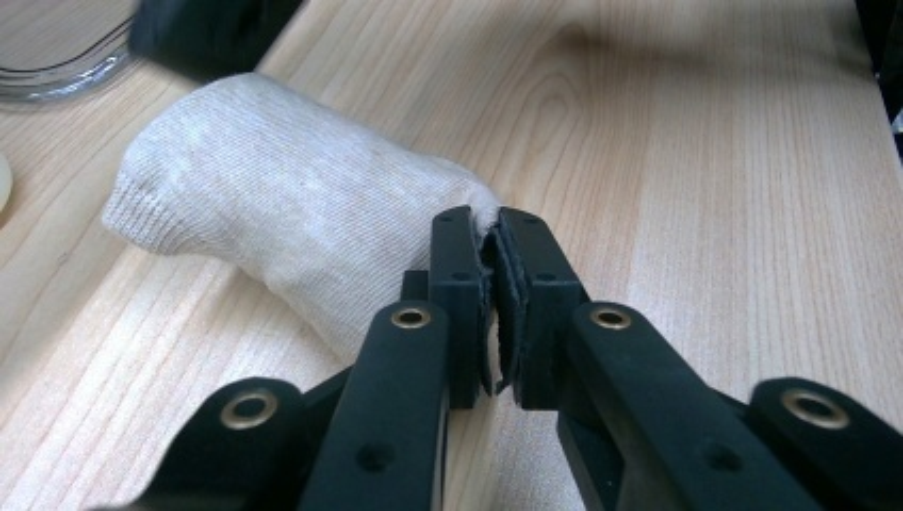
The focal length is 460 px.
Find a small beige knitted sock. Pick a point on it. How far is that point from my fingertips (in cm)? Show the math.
Where the fingertips would meet: pixel (492, 263), depth ≈ 11.2 cm
Small beige knitted sock: pixel (260, 186), depth ≈ 9.1 cm
Forward = object depth - fingertip depth = 9.1 - 11.2 = -2.1 cm
Right of the fingertips ≈ -4.7 cm
Down from the fingertips ≈ -1.6 cm
Total distance = sqrt(forward^2 + right^2 + down^2) = sqrt((-2.1)^2 + (-4.7)^2 + (-1.6)^2) = 5.4 cm
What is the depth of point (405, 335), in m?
0.07
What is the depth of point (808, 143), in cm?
15.9
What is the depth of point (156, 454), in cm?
10.3
